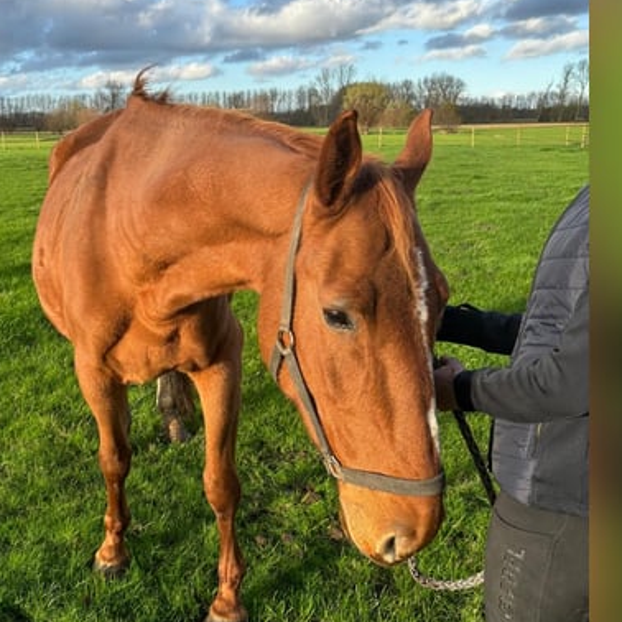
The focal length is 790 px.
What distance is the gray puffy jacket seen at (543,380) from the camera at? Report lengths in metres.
1.17

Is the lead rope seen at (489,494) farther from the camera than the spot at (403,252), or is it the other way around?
lead rope seen at (489,494)

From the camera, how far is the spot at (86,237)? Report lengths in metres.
1.80

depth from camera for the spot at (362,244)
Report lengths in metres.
1.22

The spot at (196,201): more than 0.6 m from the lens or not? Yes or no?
yes

